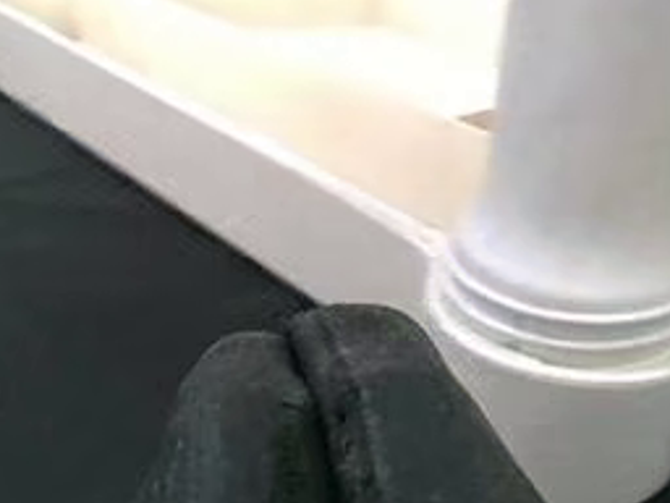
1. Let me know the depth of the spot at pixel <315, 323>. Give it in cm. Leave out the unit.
9.2
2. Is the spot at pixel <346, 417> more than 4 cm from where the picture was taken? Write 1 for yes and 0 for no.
1
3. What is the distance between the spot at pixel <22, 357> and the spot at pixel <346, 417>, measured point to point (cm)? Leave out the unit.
18.6
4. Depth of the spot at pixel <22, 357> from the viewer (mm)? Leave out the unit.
246
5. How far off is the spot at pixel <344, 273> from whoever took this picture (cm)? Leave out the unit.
25.5
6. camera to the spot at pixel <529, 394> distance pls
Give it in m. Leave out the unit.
0.193
